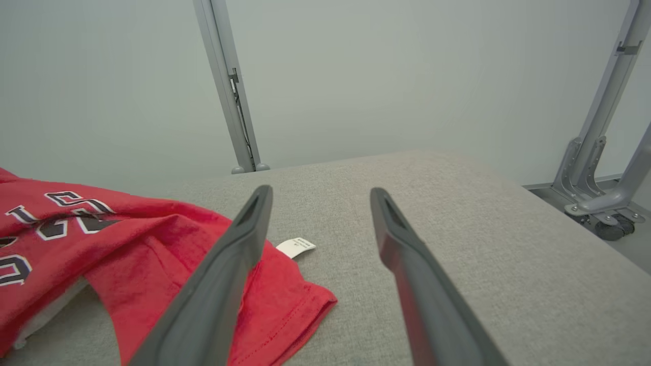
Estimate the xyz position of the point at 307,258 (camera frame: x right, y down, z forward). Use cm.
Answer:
(-1.5, 7.3, 23.0)

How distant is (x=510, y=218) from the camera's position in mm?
265

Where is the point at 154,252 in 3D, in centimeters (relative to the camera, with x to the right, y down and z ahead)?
(-13.9, 6.0, 20.1)

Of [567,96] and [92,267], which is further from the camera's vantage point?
[567,96]

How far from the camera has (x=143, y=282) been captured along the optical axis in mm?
188

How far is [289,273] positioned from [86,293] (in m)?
0.186

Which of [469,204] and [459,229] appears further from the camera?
[469,204]

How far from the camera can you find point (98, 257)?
0.604 feet

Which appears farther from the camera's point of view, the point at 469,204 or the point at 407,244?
the point at 469,204

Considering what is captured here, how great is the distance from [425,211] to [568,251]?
13.0cm

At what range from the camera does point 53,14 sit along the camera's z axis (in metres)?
0.490

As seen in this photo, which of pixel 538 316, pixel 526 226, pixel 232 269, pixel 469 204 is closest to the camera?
pixel 232 269

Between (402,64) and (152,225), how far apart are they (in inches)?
24.34

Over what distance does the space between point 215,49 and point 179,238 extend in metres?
0.511

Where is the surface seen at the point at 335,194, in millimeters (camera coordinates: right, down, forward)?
(15, 18, 323)

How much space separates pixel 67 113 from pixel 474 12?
3.318 ft

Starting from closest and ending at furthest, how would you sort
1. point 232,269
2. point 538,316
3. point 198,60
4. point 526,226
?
point 232,269
point 538,316
point 526,226
point 198,60

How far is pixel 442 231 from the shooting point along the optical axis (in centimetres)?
25.2

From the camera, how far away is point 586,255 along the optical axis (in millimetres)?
212

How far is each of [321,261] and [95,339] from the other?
0.183m

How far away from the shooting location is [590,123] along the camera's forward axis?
69.0 centimetres

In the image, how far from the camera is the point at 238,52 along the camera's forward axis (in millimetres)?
568

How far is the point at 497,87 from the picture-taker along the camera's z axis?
659 mm
